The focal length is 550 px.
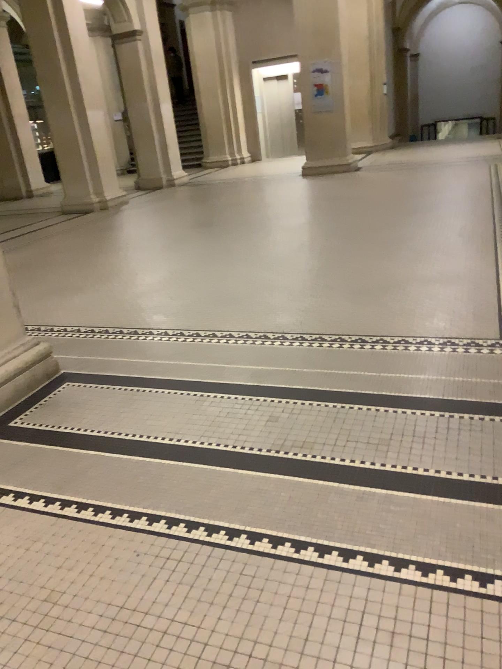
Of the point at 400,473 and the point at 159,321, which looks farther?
the point at 159,321

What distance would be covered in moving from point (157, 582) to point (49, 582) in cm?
37

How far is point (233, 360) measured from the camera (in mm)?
3330

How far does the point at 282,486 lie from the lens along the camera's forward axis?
7.06 feet

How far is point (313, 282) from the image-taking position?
14.8 ft

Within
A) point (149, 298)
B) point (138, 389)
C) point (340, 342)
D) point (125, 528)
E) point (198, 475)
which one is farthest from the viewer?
point (149, 298)

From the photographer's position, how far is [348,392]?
9.16 feet

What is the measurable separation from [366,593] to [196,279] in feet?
11.8

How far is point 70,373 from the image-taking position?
11.2ft

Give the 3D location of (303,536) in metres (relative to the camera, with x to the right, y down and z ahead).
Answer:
(0.18, 0.71, 1.87)

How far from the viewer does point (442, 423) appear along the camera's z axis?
2398 millimetres

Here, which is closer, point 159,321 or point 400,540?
point 400,540

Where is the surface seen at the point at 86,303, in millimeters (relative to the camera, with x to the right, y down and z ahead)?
(-1370, -201, 4625)

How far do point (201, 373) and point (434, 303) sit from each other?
1720 mm

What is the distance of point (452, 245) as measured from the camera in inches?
196

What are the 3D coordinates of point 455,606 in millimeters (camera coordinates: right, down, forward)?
(579, 788, 1559)

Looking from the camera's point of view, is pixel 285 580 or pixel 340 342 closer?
pixel 285 580

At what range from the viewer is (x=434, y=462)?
2166 millimetres

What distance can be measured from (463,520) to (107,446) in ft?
5.13

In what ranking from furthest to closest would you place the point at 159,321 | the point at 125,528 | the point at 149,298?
1. the point at 149,298
2. the point at 159,321
3. the point at 125,528

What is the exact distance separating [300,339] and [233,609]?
2040 mm

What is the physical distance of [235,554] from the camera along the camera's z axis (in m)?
1.84

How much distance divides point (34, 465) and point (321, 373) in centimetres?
151
